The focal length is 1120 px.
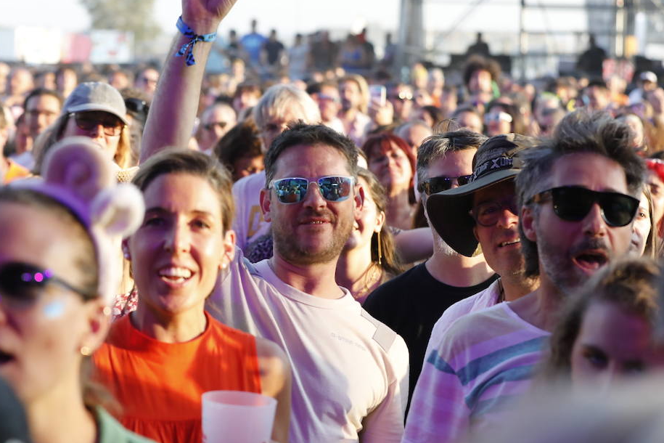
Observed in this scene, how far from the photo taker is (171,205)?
3.11 m

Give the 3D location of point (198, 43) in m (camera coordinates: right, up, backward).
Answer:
(-0.48, 0.64, -4.01)

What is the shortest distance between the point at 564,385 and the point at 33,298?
1.10 metres

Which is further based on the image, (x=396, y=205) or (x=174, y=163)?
(x=396, y=205)

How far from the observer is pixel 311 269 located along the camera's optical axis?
13.2ft

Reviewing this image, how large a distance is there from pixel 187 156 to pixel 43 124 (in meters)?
5.67

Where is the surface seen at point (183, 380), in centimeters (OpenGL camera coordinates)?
(-40, -42, -295)

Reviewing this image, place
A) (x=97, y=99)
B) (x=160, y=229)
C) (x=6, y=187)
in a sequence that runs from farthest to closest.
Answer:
(x=97, y=99)
(x=160, y=229)
(x=6, y=187)

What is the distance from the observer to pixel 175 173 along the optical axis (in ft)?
10.4

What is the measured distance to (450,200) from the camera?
4.17m

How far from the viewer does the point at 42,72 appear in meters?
20.6

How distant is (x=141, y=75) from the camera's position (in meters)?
16.8

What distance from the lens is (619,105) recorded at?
12946 mm

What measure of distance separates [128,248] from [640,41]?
3146 cm

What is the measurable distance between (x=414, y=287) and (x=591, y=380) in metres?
2.23

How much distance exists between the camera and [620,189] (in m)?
3.18

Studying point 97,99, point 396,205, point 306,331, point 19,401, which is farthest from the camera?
point 396,205

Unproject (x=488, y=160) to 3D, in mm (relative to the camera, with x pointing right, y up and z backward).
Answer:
(569, 222, -4118)

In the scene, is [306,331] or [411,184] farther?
[411,184]

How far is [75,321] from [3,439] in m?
0.68

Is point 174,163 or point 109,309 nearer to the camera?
point 109,309

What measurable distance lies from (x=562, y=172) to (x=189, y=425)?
4.09 feet

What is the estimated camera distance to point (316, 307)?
3828 mm
